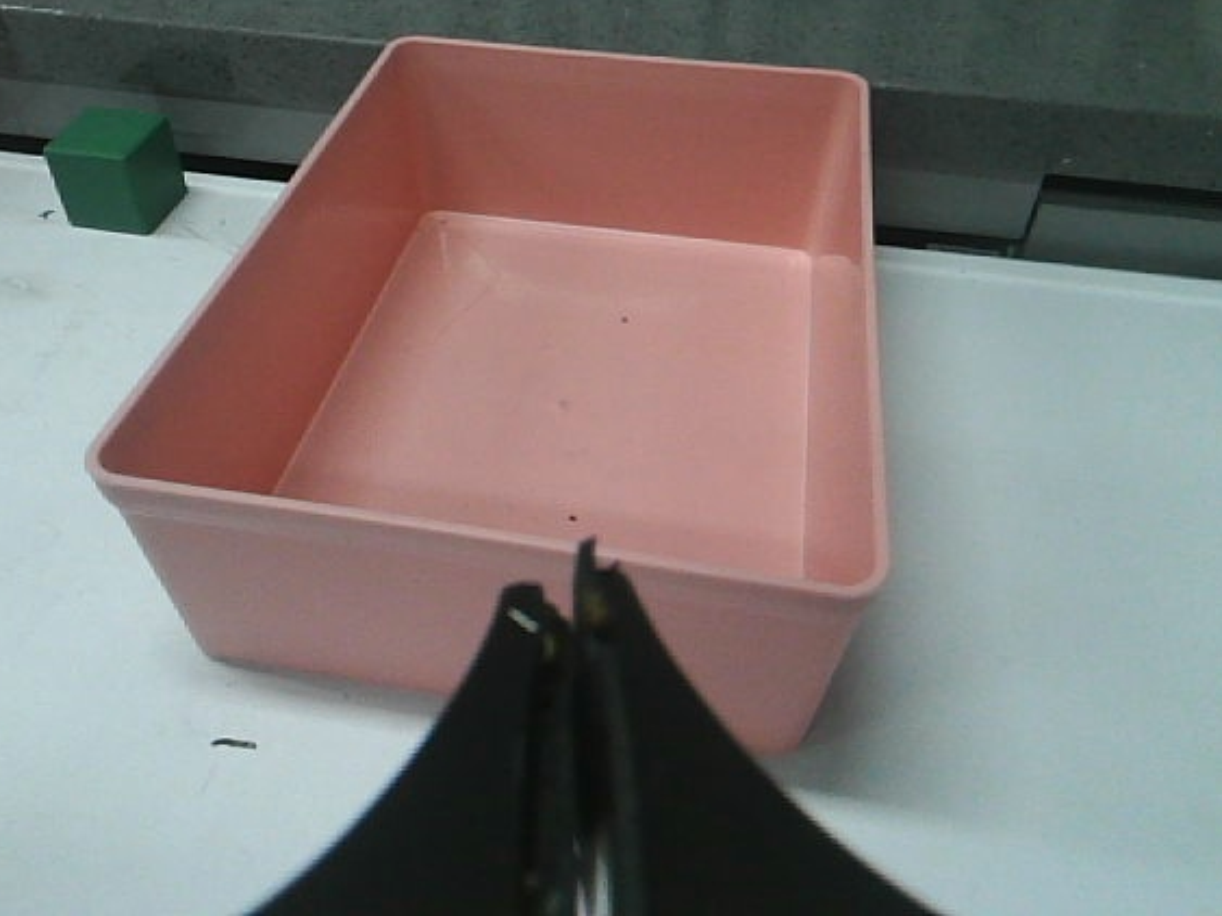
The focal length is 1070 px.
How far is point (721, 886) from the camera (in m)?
0.063
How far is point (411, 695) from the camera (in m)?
0.381
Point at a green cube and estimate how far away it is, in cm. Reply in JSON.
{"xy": [113, 161], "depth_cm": 56.5}
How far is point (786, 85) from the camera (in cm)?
51.9
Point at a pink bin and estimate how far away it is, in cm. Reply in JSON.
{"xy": [552, 298], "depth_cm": 54.3}
